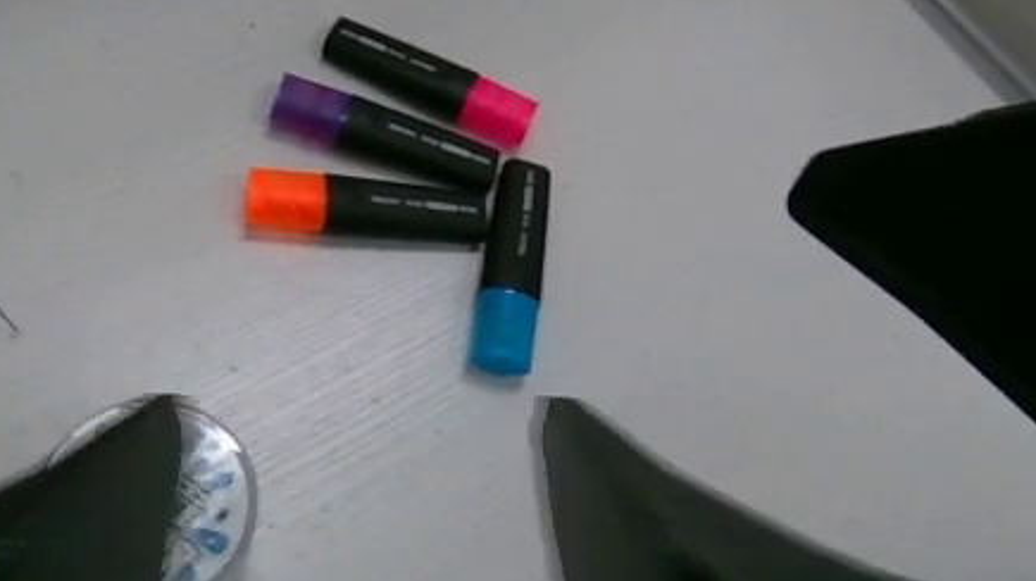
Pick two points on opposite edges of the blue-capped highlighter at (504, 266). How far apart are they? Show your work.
True size ~ 2.4 cm
Opposite edges: (484, 264), (540, 271)
Size in the image = sqrt((540 - 484)**2 + (271 - 264)**2) = 56 px
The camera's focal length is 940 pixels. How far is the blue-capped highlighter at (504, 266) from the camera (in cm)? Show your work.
Depth = focal length * true size / size in the image = 940 * 2.4 / 56 = 40.3 cm
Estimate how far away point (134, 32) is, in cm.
42.7
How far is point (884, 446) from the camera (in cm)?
41.7
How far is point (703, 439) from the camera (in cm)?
39.8
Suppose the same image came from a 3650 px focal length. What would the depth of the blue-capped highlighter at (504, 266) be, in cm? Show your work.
Depth = focal length * true size / size in the image = 3650 * 2.4 / 56 = 156.4 cm
